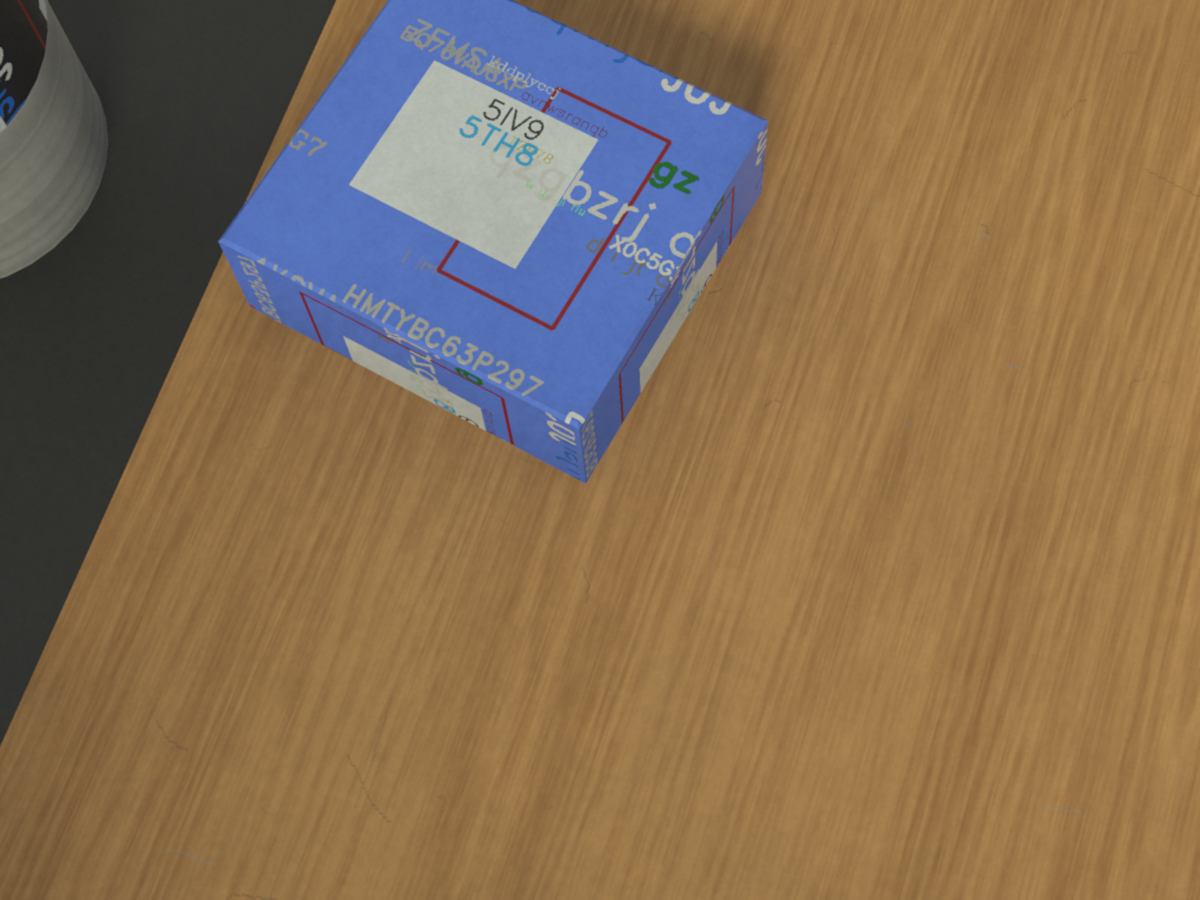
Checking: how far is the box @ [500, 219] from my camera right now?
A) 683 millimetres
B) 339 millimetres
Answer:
B) 339 millimetres
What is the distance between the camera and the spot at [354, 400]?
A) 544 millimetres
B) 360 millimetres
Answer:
B) 360 millimetres
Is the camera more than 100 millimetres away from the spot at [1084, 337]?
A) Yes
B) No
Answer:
A) Yes
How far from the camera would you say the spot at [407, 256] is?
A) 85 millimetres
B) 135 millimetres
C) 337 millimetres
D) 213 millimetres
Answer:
C) 337 millimetres
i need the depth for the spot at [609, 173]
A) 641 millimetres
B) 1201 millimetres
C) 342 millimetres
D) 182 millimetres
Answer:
C) 342 millimetres
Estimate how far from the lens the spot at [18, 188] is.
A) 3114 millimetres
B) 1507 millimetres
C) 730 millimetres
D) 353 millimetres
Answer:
D) 353 millimetres
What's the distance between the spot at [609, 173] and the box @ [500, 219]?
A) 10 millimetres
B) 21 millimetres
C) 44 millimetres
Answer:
B) 21 millimetres
